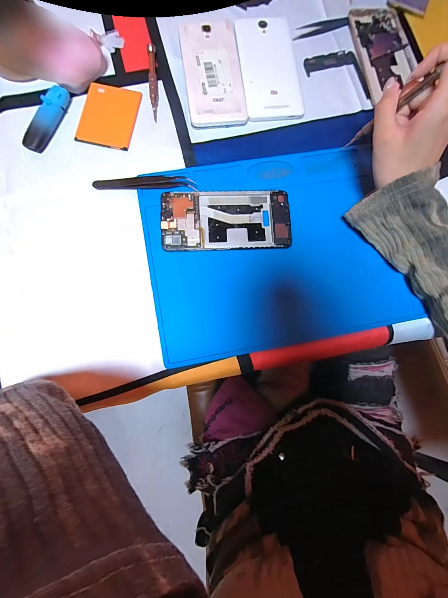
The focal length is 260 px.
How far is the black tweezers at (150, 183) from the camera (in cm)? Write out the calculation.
Edges: (92, 183), (196, 183)
True span across the view ≈ 12.0 cm
Span in the image = 196 − 92 = 104 px
Depth = focal length × true span / span in the image = 260 × 12.0 / 104 = 30.0 cm
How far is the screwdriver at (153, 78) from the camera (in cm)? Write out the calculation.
Edges: (150, 43), (155, 122)
True span across the view ≈ 10.0 cm
Span in the image = √((155 − 150)² + (122 − 43)²) = 79 px
Depth = focal length × true span / span in the image = 260 × 10.0 / 79 = 32.9 cm
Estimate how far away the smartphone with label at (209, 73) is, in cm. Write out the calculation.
Edges: (205, 22), (220, 126)
True span across the view ≈ 13.3 cm
Span in the image = √((220 − 205)² + (126 − 22)²) = 105 px
Depth = focal length × true span / span in the image = 260 × 13.3 / 105 = 32.9 cm
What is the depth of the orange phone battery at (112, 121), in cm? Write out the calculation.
Edges: (116, 87), (101, 146)
True span across the view ≈ 7.6 cm
Span in the image = √((116 − 101)² + (146 − 87)²) = 61 px
Depth = focal length × true span / span in the image = 260 × 7.6 / 61 = 32.4 cm
